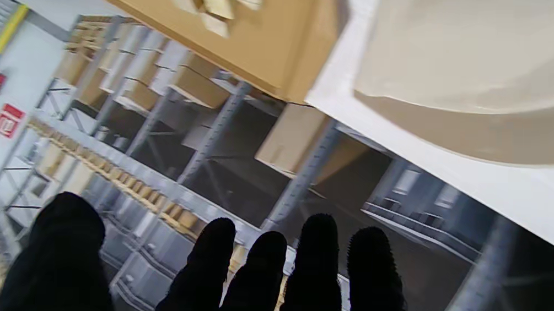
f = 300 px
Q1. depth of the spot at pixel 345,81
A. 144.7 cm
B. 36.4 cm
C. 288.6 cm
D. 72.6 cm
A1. B. 36.4 cm

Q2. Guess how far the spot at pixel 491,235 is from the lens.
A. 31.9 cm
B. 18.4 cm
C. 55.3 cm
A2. C. 55.3 cm

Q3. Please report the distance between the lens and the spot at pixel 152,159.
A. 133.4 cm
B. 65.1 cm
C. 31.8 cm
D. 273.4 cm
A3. B. 65.1 cm

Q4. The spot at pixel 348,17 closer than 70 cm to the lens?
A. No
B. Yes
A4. B. Yes

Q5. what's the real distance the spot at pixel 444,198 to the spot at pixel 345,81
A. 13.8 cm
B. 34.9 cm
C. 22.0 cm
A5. B. 34.9 cm

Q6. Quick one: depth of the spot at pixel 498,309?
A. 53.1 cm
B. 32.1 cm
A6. A. 53.1 cm

